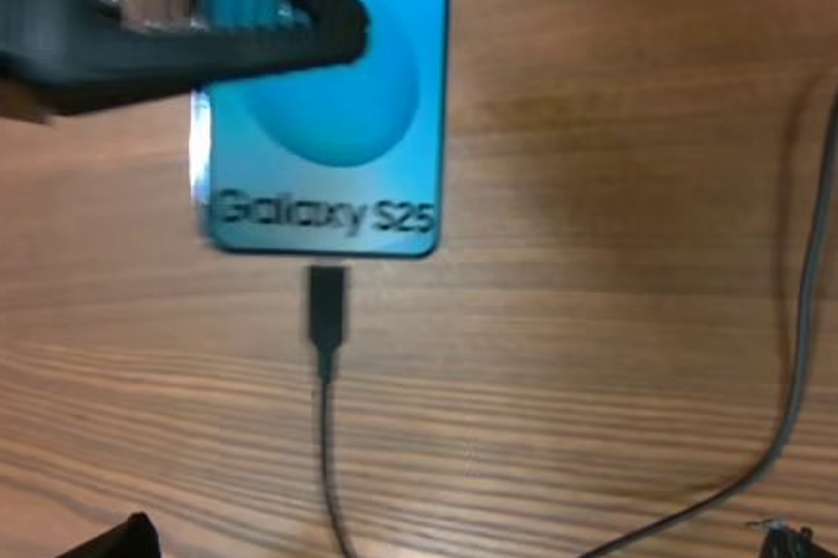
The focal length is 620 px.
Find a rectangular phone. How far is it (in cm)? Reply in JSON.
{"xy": [317, 140], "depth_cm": 16.7}
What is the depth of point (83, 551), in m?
0.079
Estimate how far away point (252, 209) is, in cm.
16.1
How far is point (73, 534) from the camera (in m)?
0.446
